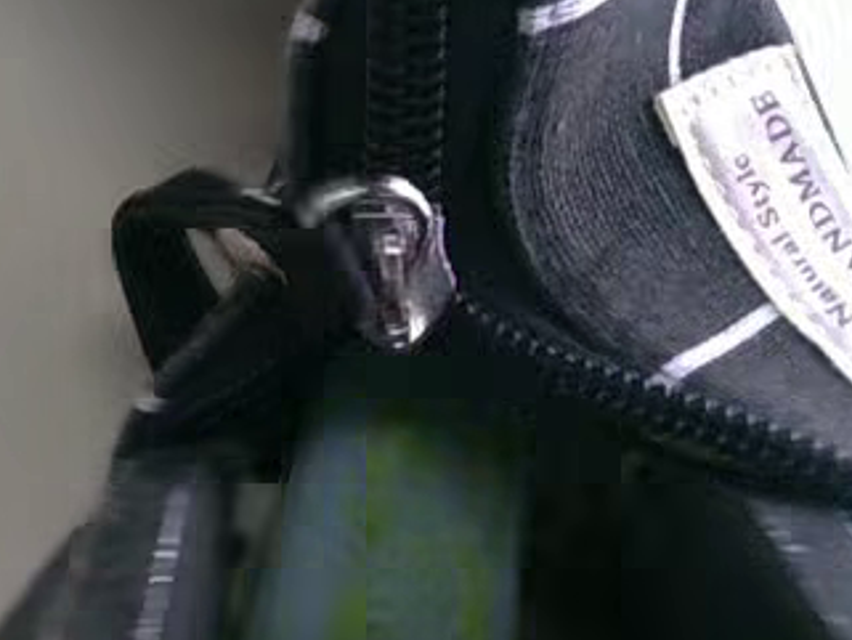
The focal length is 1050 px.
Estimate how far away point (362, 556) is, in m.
0.08
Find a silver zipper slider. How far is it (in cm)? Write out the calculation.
Pixel: (386, 229)
Edges: (348, 179), (431, 328)
Size in pixels = √((431 - 348)² + (328 - 179)²) = 171 px
Actual size ≈ 1.3 cm
Depth = focal length · actual size / size in pixels = 1050 · 1.3 / 171 = 8.0 cm
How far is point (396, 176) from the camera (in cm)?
7.8
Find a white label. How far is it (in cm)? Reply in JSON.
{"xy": [747, 123], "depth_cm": 9.5}
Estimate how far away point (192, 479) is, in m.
0.08
